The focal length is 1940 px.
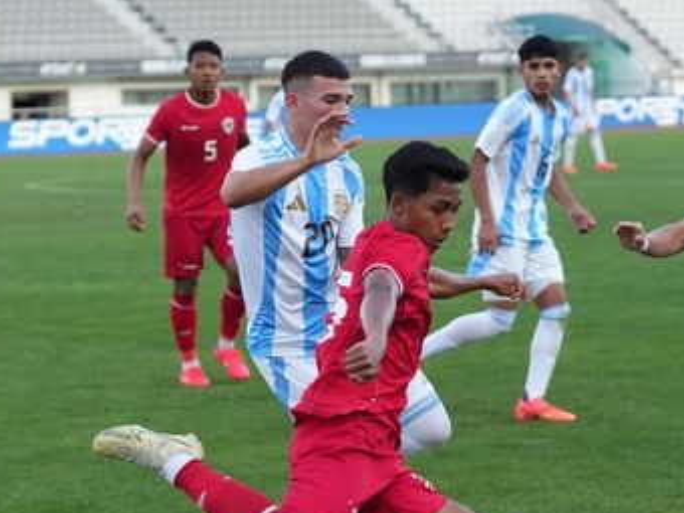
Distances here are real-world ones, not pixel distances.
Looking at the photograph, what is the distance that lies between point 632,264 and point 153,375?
776 cm

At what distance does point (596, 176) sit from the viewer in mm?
33299

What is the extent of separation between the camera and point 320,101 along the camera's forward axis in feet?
24.2

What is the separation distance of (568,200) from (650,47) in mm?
50221

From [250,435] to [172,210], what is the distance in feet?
8.76

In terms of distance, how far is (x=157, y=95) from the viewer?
173 feet

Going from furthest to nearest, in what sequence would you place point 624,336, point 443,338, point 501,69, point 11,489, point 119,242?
1. point 501,69
2. point 119,242
3. point 624,336
4. point 443,338
5. point 11,489

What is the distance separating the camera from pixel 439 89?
54943 millimetres

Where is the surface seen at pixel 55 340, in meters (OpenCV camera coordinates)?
(-2.21, 0.66, 15.14)

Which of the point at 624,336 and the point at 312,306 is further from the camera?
the point at 624,336

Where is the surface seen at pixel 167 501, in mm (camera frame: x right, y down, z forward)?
(-810, 1144, 9076)

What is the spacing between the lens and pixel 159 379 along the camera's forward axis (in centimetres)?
1319

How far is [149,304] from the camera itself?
17500 millimetres

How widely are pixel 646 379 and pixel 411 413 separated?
528 centimetres

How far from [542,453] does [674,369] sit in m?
2.99

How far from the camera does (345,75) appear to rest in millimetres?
7444

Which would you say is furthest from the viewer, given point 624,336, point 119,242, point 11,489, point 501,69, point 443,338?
point 501,69

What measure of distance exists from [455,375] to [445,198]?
23.1 ft

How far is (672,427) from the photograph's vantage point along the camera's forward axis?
10764 millimetres

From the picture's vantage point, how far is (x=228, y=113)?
13126mm

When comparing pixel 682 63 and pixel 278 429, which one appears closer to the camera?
pixel 278 429

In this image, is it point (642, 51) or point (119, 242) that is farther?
point (642, 51)

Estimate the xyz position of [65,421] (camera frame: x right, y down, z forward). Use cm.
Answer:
(-162, 97, 1146)
